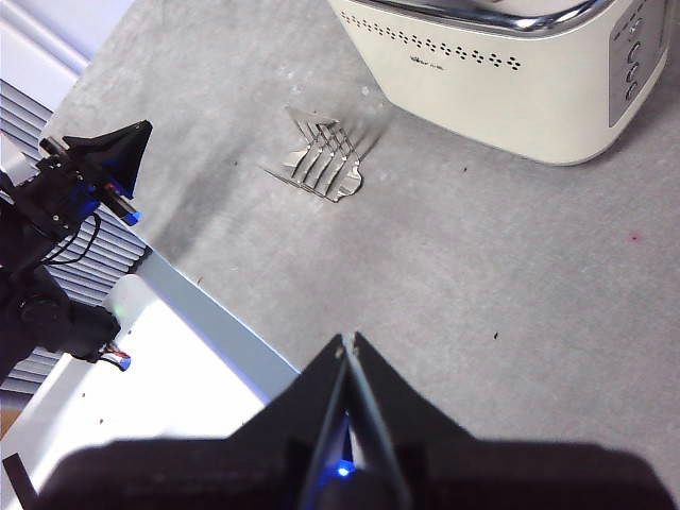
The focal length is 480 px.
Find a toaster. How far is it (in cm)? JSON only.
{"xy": [521, 64], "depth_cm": 30.7}
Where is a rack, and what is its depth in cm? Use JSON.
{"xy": [324, 158], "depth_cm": 54.5}
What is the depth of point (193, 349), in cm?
54.1
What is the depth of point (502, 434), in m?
0.371
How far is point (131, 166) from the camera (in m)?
0.500
